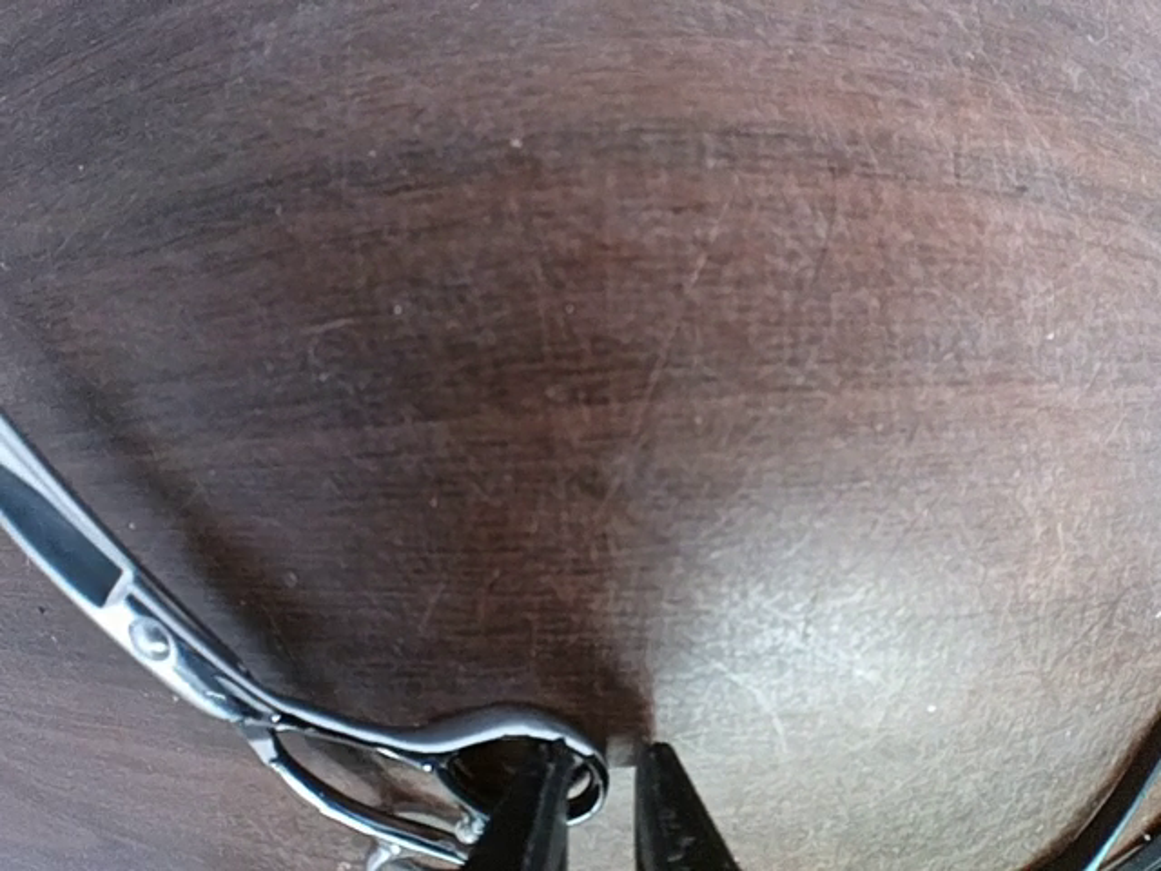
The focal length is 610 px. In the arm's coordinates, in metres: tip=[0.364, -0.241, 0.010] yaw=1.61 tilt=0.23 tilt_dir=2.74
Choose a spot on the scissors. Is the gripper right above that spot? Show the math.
Scissors: at (200, 666)
Where the gripper would land: (601, 766)
Error right in the picture ≈ -0.057 m
Error up in the picture ≈ 0.028 m
Picture right, in the arm's axes = (cos(yaw), sin(yaw)) = (cos(1.61), sin(1.61)) = (-0.039, 0.999)
Picture up, in the arm's axes = (-sin(yaw), cos(yaw)) = (-0.999, -0.039)
Move = error right × picture right + error up × picture up = -0.057 × (-0.039, 0.999) + 0.028 × (-0.999, -0.039) = (-0.026, -0.058) m
Goal = tip + move = (0.364, -0.241) + (-0.026, -0.058) = (0.338, -0.299) m
Distance to move = √((-0.026)² + (-0.058)²) = 0.064 m
Lined up (within 0.02 m)? 0.064 ≥ 0.02, so no
